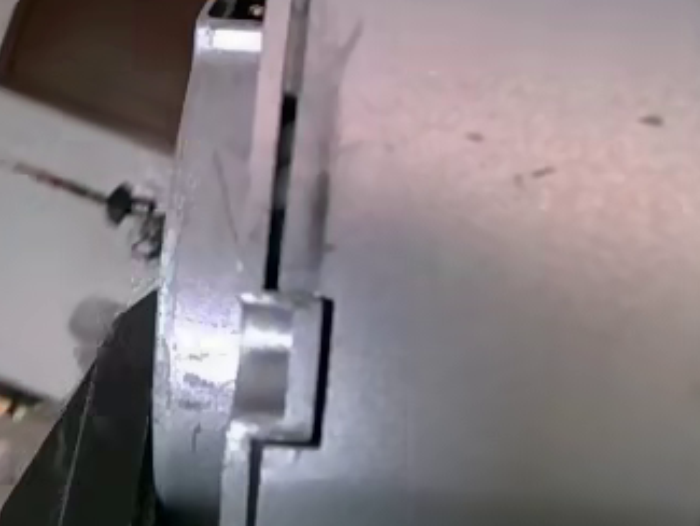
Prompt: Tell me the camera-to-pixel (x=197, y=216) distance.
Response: approximately 64 millimetres

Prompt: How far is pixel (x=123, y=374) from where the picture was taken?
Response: approximately 76 millimetres

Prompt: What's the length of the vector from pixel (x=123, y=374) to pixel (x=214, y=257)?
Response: approximately 19 millimetres

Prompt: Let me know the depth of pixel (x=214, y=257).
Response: approximately 64 millimetres

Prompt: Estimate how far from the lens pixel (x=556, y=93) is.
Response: approximately 61 millimetres

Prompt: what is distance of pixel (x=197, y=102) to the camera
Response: approximately 66 millimetres

